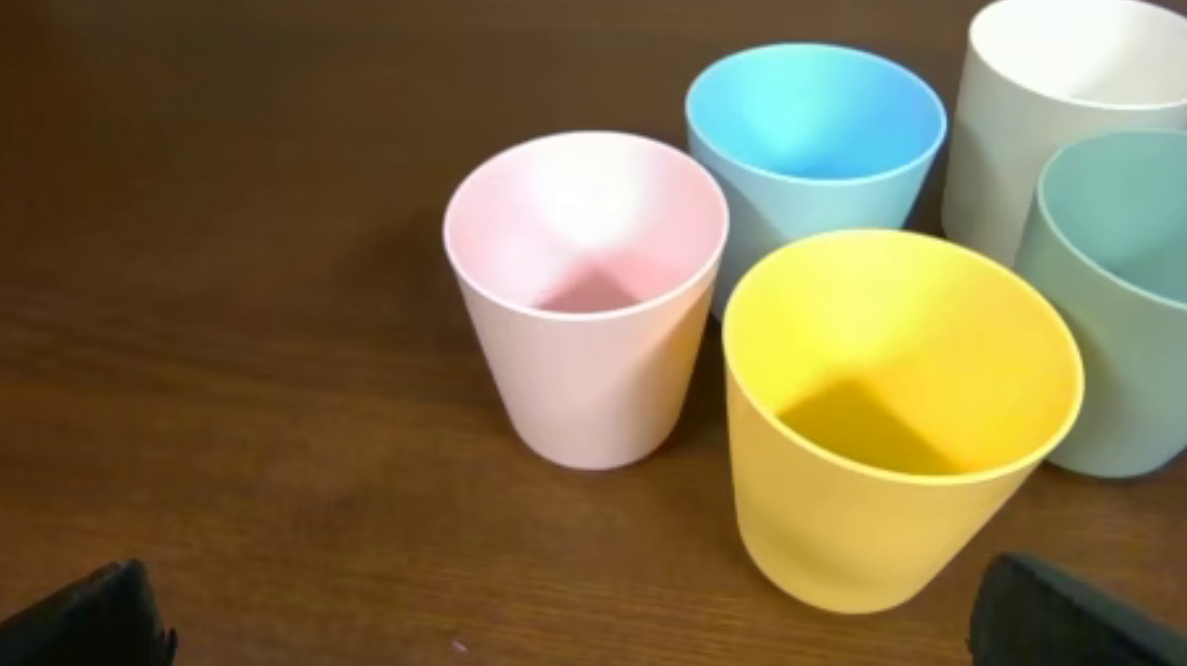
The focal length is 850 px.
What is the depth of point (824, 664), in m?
0.22
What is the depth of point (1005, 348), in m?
0.21
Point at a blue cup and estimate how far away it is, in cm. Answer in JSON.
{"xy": [817, 118], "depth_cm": 29.3}
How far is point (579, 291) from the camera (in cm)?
28.2
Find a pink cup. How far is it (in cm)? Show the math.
Pixel: (584, 231)
Edge pixels: (553, 136), (663, 440)
Apparent size = sqrt((663 - 553)^2 + (440 - 136)^2) = 323 px
Actual size ≈ 9.8 cm
Depth = focal length * actual size / apparent size = 850 * 9.8 / 323 = 25.8 cm
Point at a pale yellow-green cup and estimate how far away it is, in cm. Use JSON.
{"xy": [903, 356], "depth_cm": 23.2}
